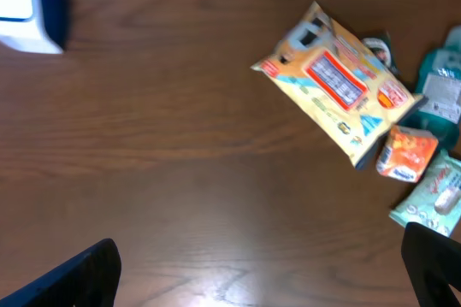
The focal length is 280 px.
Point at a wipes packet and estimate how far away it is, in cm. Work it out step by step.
Position in the image: (323, 67)
Endpoints: (287, 35), (387, 131)
Size in the image = sqrt((387 - 287)**2 + (131 - 35)**2) = 139 px
Actual size ~ 19.9 cm
Distance from the camera = focal length * actual size / size in the image = 280 * 19.9 / 139 = 40.1 cm
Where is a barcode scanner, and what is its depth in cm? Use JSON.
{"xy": [26, 23], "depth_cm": 40.8}
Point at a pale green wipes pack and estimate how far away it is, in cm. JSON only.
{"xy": [454, 184], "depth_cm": 38.0}
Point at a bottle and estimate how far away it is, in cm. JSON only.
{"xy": [448, 71], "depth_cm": 38.6}
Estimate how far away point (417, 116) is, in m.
0.388
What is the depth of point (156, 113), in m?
0.453
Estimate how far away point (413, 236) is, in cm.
8.8
